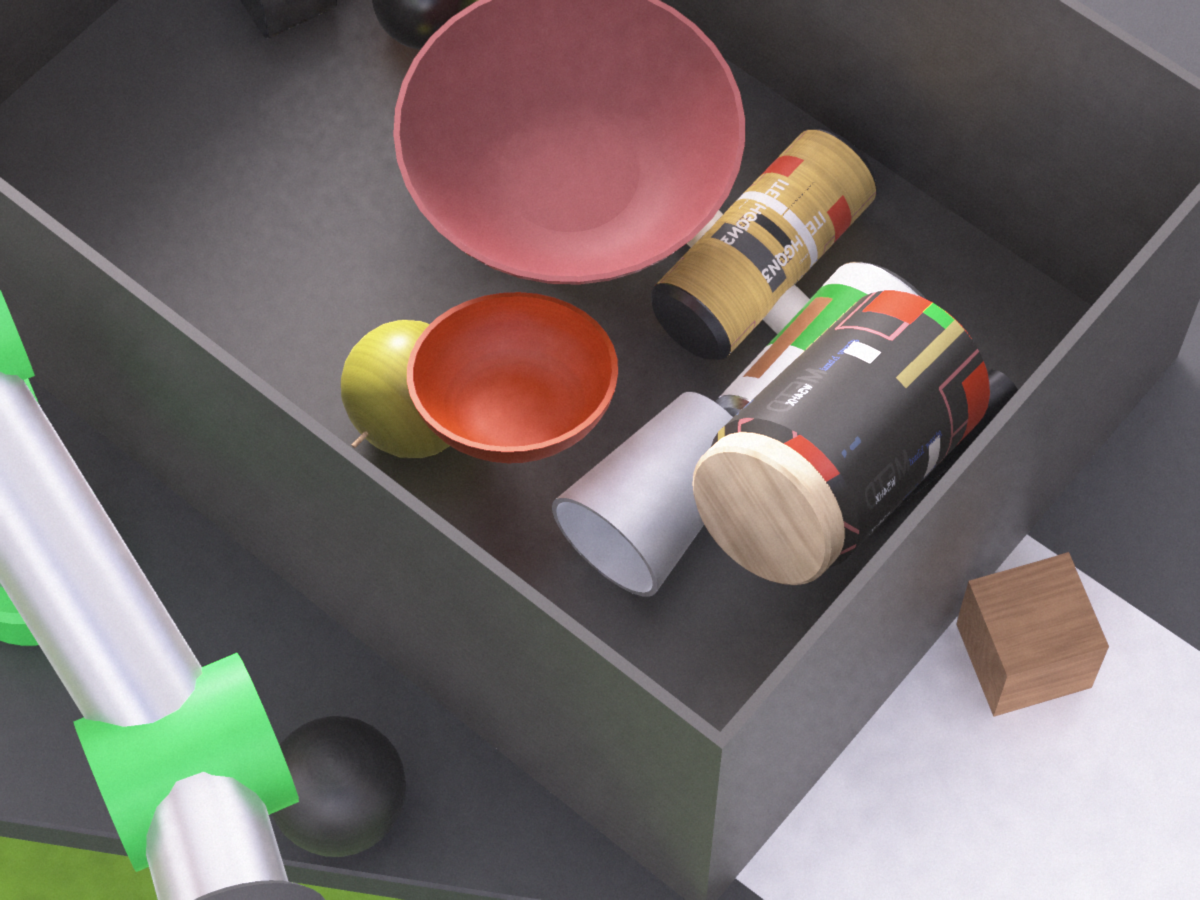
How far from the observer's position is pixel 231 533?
54.38 inches

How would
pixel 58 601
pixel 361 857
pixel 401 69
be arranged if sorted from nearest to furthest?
pixel 58 601 < pixel 361 857 < pixel 401 69

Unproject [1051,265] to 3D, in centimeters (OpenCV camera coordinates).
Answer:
(24.2, -9.9, 144.4)

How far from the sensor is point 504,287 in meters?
1.452

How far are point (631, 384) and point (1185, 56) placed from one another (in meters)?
0.379

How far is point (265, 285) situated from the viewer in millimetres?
1453

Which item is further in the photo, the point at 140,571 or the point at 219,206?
the point at 219,206

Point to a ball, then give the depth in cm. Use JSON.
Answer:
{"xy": [341, 786], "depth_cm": 125.7}

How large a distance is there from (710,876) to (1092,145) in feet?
1.340

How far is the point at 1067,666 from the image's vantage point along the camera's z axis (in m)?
1.308

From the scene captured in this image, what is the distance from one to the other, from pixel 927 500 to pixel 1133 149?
26.6cm

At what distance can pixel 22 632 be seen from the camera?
1.341m

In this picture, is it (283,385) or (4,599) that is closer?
(4,599)

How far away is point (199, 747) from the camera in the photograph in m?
0.971

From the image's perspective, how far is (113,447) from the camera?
1411 mm

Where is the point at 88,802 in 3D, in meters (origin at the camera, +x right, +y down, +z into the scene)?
(-0.250, 0.172, 1.321)

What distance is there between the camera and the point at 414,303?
1.447m

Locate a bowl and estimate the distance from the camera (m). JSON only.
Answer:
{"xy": [569, 135], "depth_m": 1.391}

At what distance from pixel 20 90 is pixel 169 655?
0.619 metres
